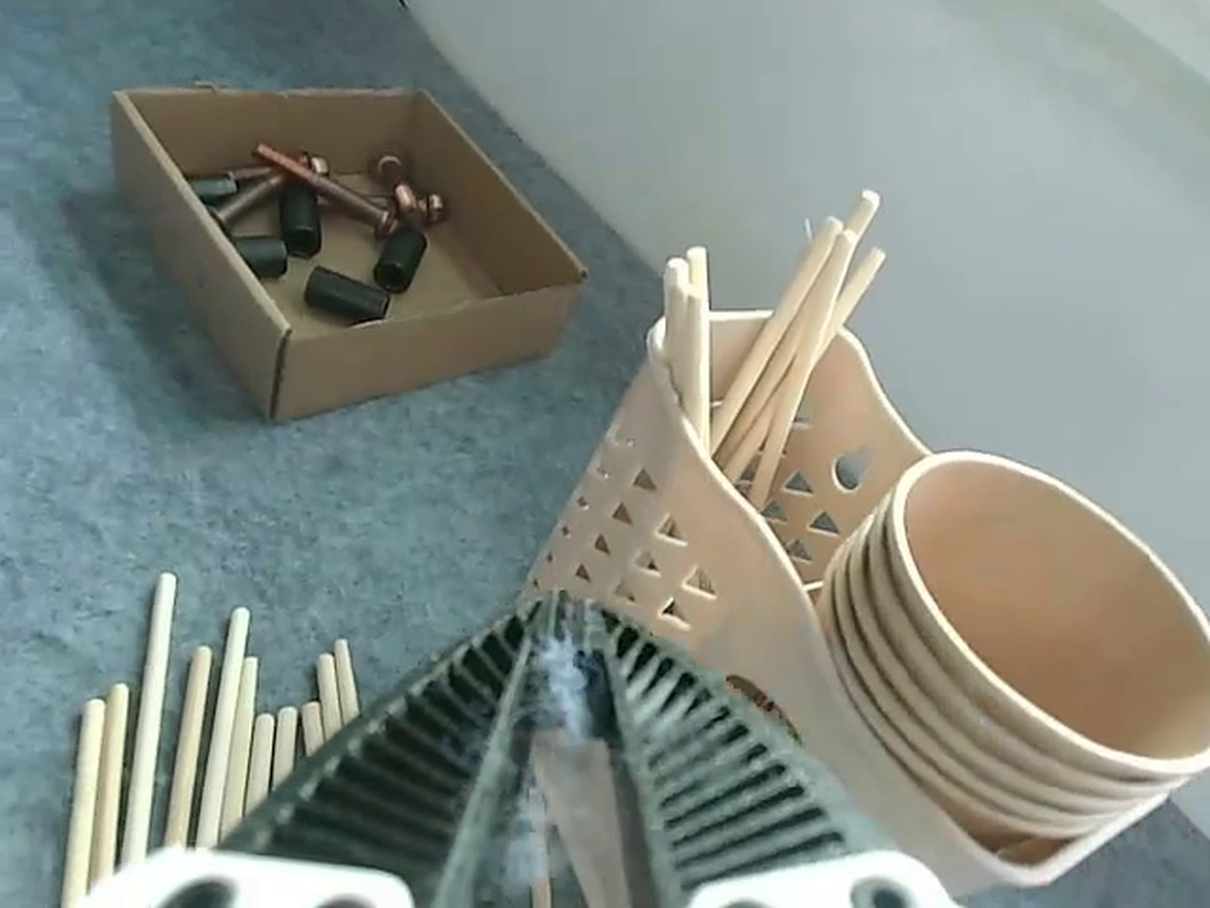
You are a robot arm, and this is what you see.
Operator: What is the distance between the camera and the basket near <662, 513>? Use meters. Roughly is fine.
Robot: 0.21 meters
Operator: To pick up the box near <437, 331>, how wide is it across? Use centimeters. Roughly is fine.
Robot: 16 centimeters
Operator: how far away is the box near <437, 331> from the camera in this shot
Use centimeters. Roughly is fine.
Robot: 36 centimeters
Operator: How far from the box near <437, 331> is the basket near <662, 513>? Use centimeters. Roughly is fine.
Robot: 18 centimeters
